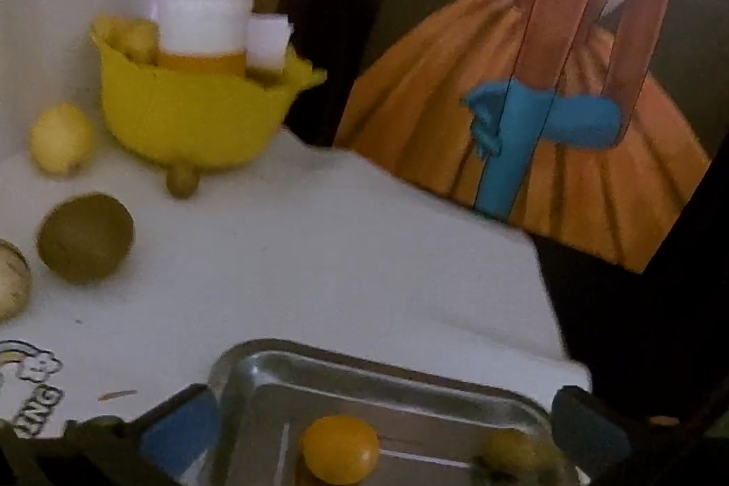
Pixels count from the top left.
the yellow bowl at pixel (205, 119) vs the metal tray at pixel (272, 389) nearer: The metal tray.
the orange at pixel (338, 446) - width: 0.035 metres.
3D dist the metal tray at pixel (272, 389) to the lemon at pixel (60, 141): 0.250 metres.
